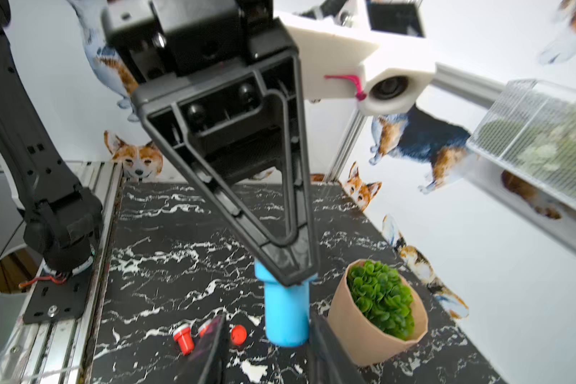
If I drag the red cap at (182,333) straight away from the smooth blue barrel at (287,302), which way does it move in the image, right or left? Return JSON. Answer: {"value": "left"}
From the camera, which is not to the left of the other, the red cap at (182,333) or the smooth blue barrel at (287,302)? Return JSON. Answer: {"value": "the smooth blue barrel"}
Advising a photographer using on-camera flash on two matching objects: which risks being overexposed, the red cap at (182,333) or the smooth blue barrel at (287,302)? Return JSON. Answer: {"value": "the smooth blue barrel"}
